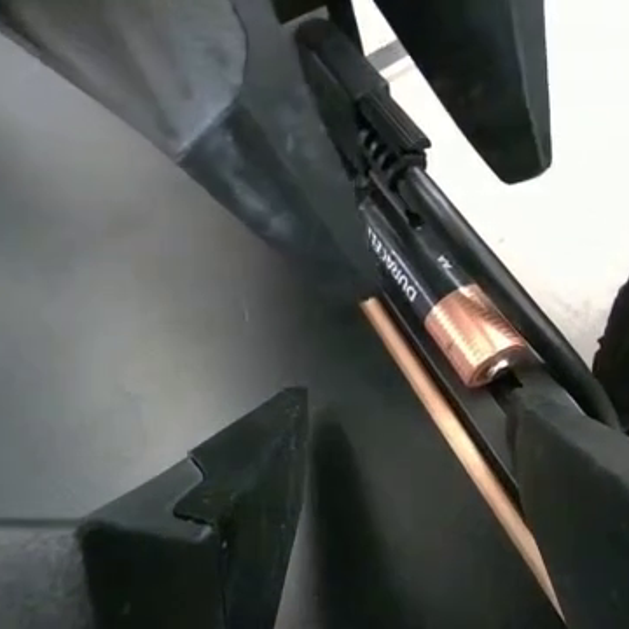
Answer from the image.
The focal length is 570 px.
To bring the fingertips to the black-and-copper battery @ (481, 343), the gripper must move 1.3 centimeters to the right, 1.4 centimeters up and 0.4 centimeters forward.
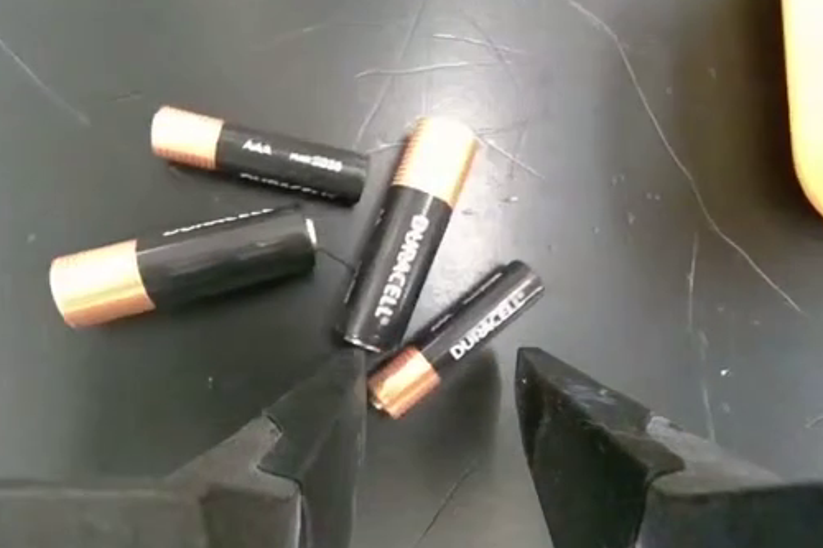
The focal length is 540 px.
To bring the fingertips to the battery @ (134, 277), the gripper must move 5.8 centimeters to the left, 2.1 centimeters up and 0.1 centimeters back.
